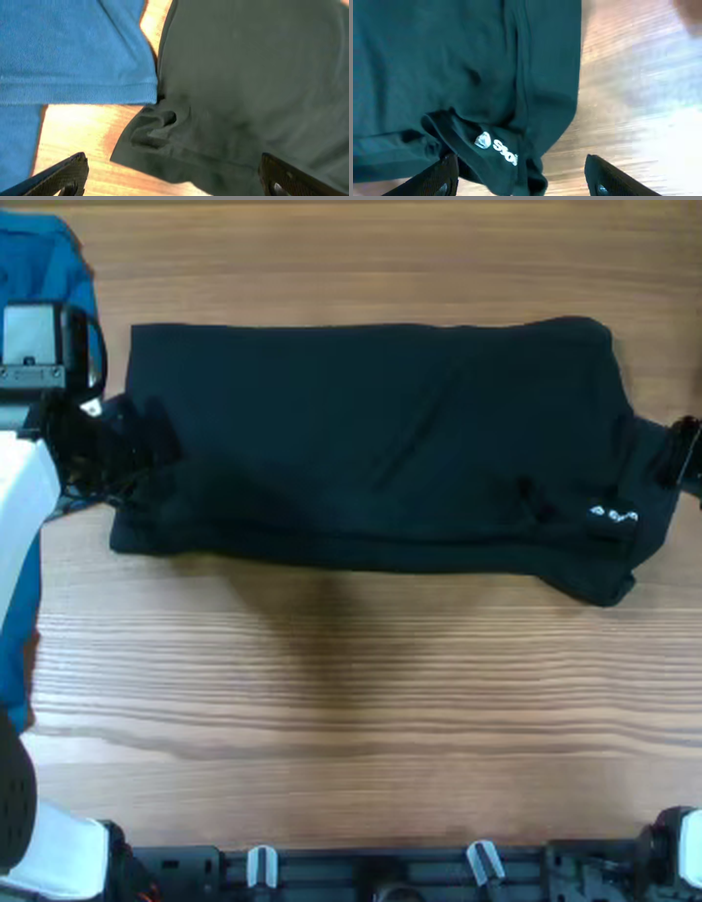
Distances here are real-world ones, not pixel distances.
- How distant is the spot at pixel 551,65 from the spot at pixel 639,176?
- 6.3 inches
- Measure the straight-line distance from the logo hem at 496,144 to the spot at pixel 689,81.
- 8.2 inches
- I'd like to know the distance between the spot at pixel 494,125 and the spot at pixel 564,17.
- 5.8 inches
